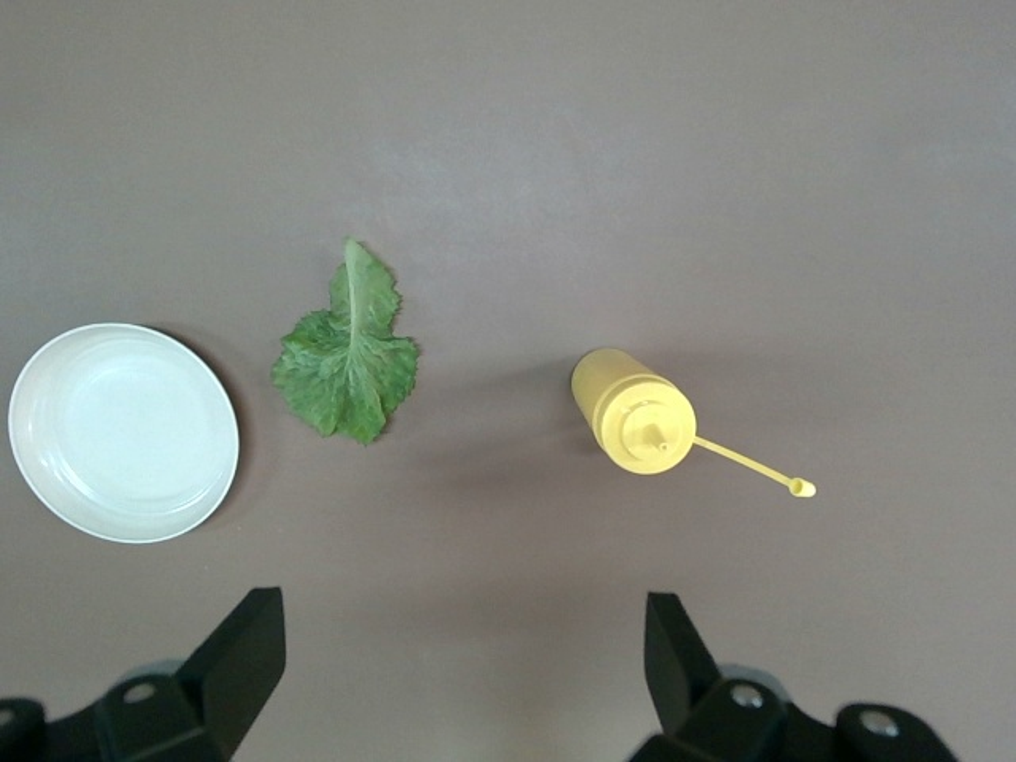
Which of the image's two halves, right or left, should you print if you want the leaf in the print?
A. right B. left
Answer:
B
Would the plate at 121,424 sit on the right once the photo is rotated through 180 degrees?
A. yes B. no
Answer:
A
